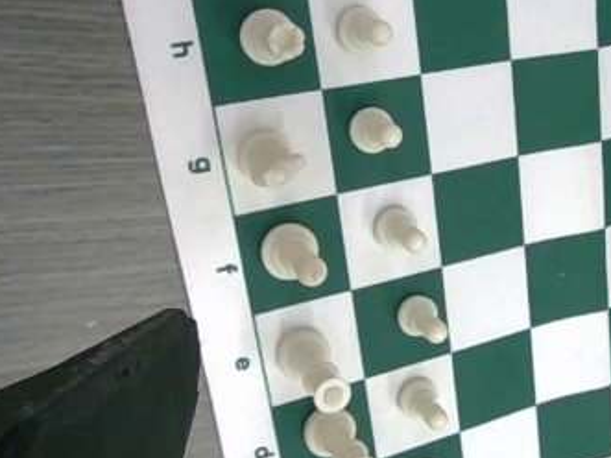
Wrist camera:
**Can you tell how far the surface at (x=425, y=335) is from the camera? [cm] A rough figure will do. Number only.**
29

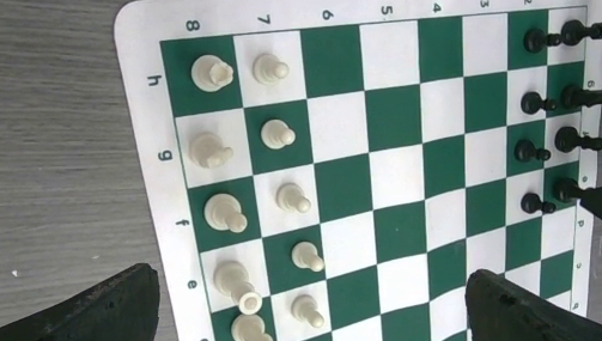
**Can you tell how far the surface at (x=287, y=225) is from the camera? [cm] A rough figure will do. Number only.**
30

